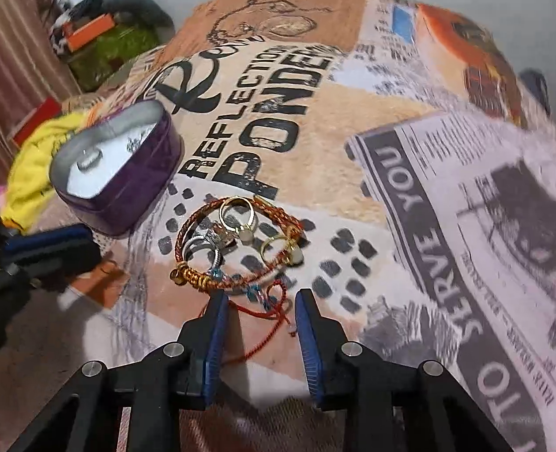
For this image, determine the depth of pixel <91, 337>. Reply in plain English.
10.9 cm from the camera.
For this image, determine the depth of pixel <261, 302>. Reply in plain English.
12.4 cm from the camera.
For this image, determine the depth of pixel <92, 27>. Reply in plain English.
91.1 cm from the camera.
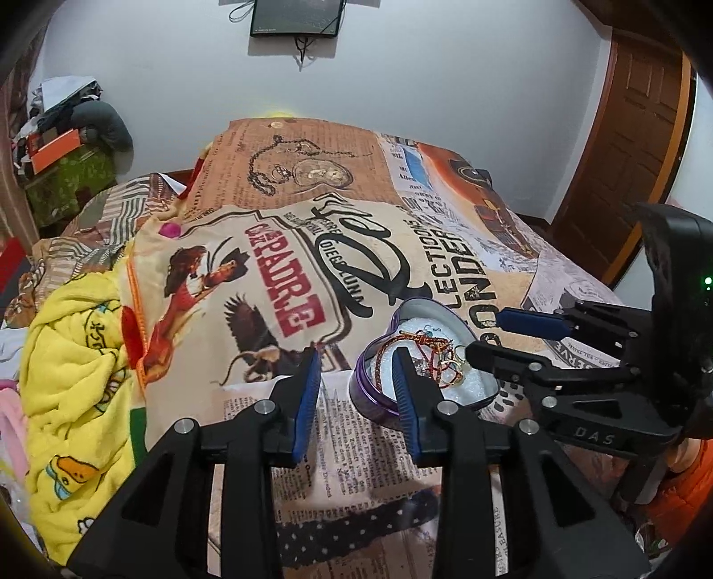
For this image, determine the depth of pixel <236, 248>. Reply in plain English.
28.8 cm from the camera.
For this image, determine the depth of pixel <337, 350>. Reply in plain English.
20.8 cm from the camera.
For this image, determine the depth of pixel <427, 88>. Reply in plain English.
113.3 cm from the camera.
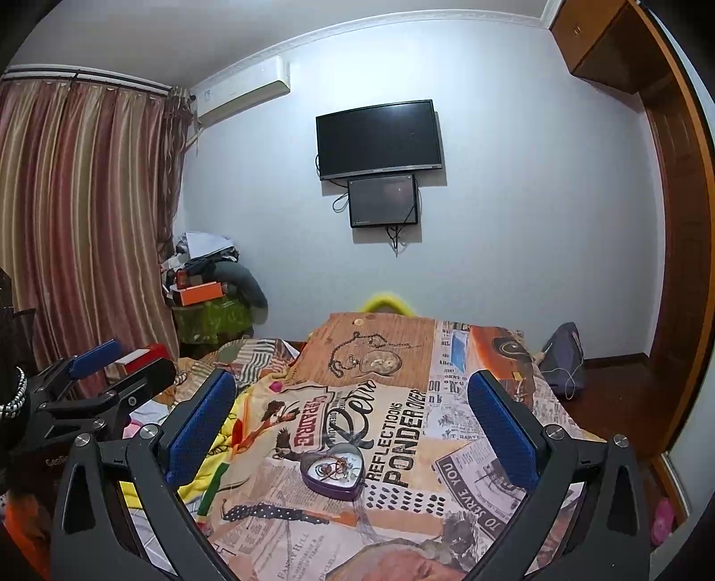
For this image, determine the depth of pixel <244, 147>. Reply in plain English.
176.8 cm from the camera.
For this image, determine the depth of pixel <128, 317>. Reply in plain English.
149.0 cm from the camera.
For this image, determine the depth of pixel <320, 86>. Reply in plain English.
148.5 cm from the camera.
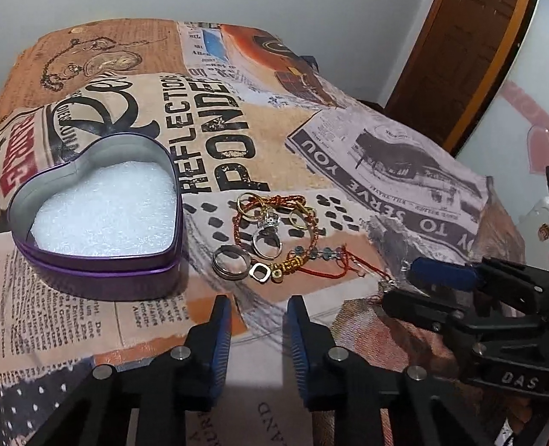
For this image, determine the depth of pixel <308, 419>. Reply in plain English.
9.5 cm from the camera.
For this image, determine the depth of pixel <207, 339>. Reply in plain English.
8.5 cm from the camera.
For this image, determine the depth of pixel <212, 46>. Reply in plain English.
52.1 cm from the camera.
